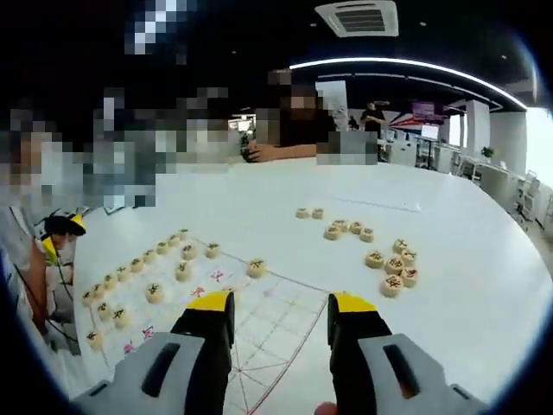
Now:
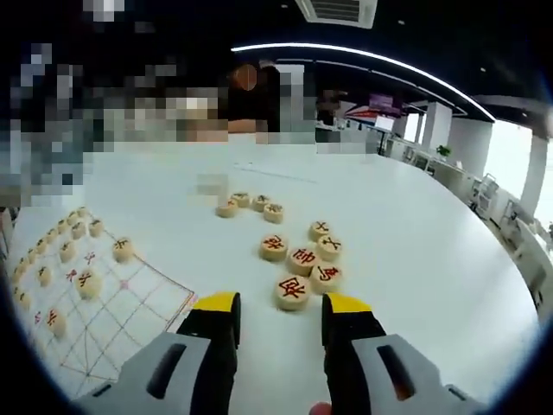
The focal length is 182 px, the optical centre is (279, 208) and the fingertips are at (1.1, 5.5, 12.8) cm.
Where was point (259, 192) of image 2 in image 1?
[350, 218]
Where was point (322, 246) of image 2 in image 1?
[404, 257]
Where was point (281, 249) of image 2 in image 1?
[381, 260]
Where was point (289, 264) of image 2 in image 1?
[387, 268]
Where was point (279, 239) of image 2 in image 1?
[378, 253]
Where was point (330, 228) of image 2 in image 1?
[407, 243]
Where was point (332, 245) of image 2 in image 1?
[410, 255]
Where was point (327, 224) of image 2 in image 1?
[405, 241]
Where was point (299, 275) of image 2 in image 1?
[394, 274]
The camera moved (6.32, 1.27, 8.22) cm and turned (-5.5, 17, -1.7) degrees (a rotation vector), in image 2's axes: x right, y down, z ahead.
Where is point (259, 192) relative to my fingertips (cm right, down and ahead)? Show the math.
Same point in image 1: (350, 218)
Lens distortion: too large to triangulate
Depth ≈ 27.7 cm
Right of the camera = (x − centre x) × depth / focal length = (259 − 279) × 27.7 / 182 = -3.0 cm
Down from the camera = (y − centre y) × depth / focal length = (192 − 208) × 27.7 / 182 = -2.4 cm
From the fingertips = (right, down, depth) − fingertips = (-3.0, -2.4, 27.7) − (1.1, 5.5, 12.8) = (-4.1, -7.9, 14.9) cm
Between the fingers? no
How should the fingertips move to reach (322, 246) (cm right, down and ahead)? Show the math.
Same point in image 1: (404, 257)
Lens distortion: too large to triangulate
Depth ≈ 16.2 cm
Right of the camera = (x − centre x) × depth / focal length = (322 − 279) × 16.2 / 182 = 3.8 cm
Down from the camera = (y − centre y) × depth / focal length = (246 − 208) × 16.2 / 182 = 3.4 cm
From the fingertips = (right, down, depth) − fingertips = (3.8, 3.4, 16.2) − (1.1, 5.5, 12.8) = (2.7, -2.1, 3.4) cm
Between the fingers? no
